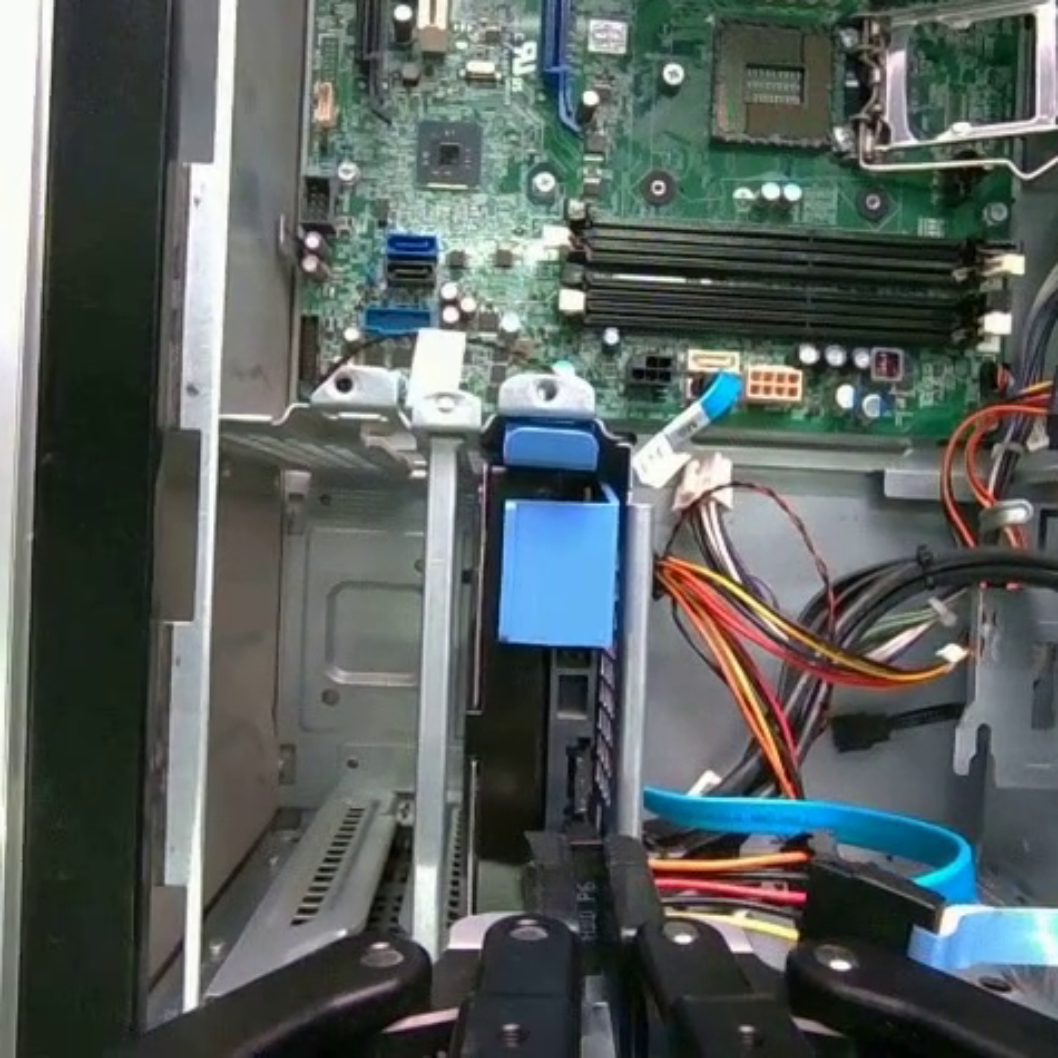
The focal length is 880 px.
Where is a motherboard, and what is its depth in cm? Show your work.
Position in the image: (606, 183)
Edges: (303, 205), (1009, 215)
Size in pixels = sqrt((1009 - 303)^2 + (215 - 205)^2) = 706 px
Physical size ≈ 24.0 cm
Depth = focal length * physical size / size in pixels = 880 * 24.0 / 706 = 29.9 cm
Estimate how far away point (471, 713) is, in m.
0.162
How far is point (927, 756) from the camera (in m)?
0.318
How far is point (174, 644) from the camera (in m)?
0.145
